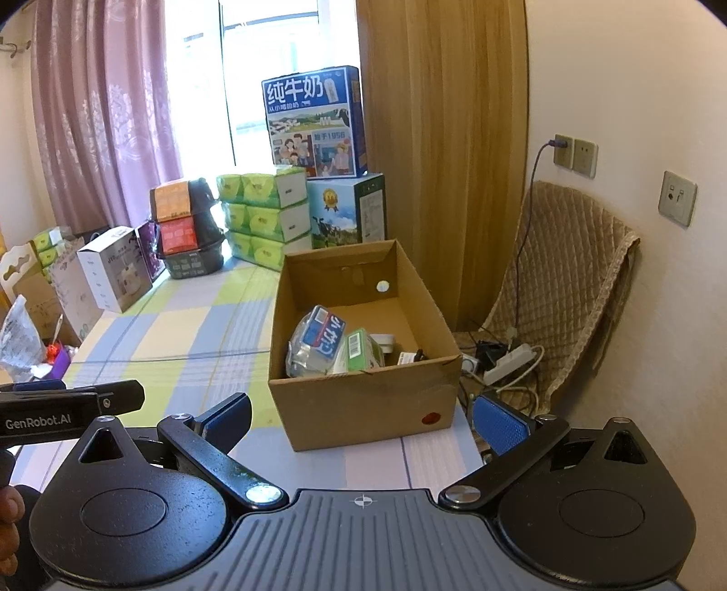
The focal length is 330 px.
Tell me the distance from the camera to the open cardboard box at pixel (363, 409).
38.7 cm.
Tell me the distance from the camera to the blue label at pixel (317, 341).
46.3 cm.
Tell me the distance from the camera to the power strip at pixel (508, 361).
86.3 cm.
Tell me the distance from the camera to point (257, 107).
159.5 cm.
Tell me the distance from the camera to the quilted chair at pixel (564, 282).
74.8 cm.
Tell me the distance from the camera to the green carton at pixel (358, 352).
44.6 cm.
